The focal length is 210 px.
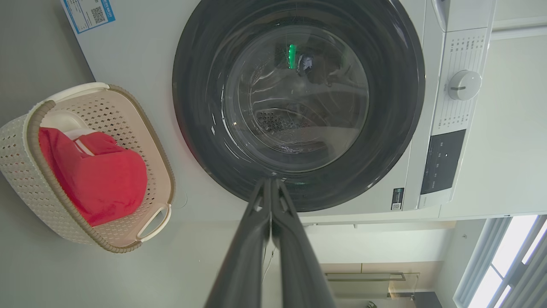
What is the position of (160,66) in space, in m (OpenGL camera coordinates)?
(-0.226, 0.188, -0.397)

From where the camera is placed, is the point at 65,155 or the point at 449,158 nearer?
the point at 65,155

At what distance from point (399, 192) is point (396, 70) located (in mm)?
297

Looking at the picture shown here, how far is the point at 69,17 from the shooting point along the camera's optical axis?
358 mm

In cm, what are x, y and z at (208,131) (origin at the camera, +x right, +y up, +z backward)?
(-14.3, 6.7, -44.2)

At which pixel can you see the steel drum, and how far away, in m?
[277,122], 0.476 m

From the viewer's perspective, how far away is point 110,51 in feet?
1.236

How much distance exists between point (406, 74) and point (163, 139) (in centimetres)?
50.9

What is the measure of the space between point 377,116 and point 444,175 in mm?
257

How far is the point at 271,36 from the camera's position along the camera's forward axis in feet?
1.275

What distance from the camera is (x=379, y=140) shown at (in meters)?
0.419

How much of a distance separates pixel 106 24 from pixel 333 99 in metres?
0.459

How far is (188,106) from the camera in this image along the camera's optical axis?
41.3 cm

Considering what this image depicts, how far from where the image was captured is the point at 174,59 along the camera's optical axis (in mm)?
370

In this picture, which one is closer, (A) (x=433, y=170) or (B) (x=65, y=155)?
(B) (x=65, y=155)

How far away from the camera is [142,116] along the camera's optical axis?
1.353 feet

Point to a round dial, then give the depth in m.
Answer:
[464, 85], 0.399 m

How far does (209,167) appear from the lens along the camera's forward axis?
18.10 inches
